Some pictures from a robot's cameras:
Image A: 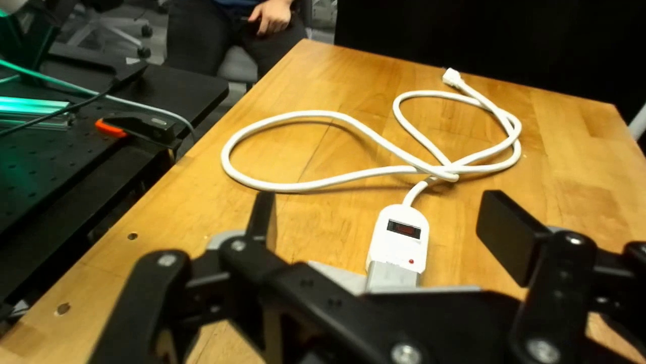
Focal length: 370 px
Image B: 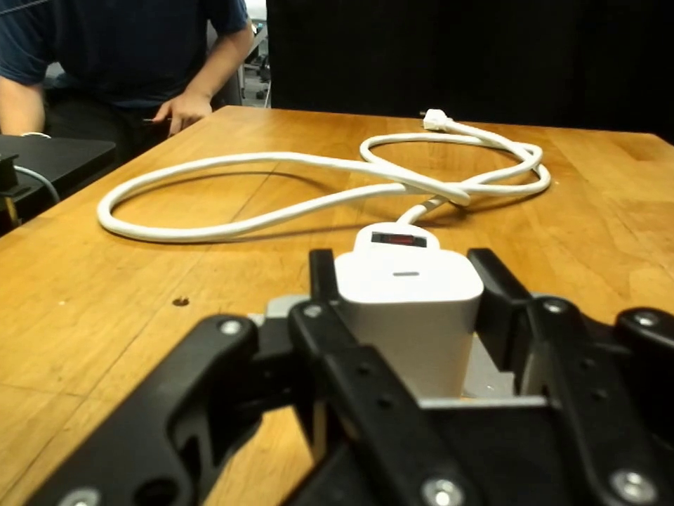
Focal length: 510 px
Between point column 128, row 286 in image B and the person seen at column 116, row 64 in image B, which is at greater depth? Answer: person seen at column 116, row 64 in image B
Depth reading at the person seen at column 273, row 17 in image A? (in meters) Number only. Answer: 1.15
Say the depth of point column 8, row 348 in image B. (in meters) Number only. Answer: 0.26
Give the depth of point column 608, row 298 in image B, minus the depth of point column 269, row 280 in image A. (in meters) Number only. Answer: 0.24
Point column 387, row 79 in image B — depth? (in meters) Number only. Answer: 0.81
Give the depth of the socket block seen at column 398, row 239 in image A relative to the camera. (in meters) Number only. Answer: 0.34
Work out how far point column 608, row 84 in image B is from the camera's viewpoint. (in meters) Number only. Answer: 0.80
